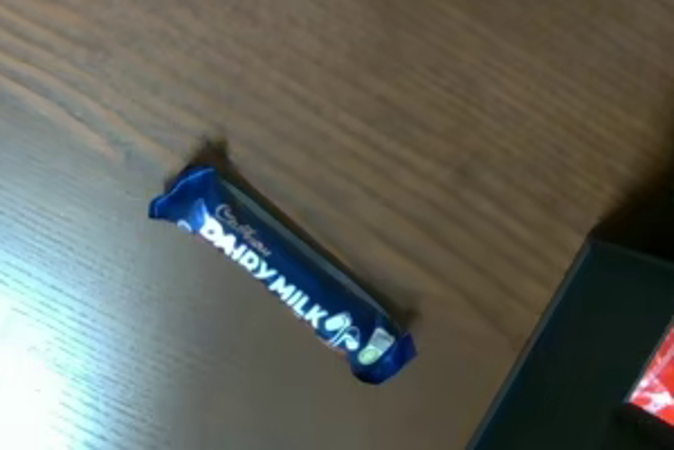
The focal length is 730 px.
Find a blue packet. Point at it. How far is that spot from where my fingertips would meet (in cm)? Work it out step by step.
Where the fingertips would meet: at (240, 440), depth ≈ 9.5 cm
Blue packet: at (205, 201), depth ≈ 33.5 cm
Ahead = object depth - fingertip depth = 33.5 - 9.5 = 24.0 cm
Right of the fingertips ≈ -1.8 cm
Down from the fingertips ≈ -2.5 cm
Straight-line distance = sqrt(ahead^2 + right^2 + down^2) = sqrt(24.0^2 + (-1.8)^2 + (-2.5)^2) = 24.2 cm
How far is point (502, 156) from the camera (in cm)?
36.8
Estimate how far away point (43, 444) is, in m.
0.37
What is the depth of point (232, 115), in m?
0.36
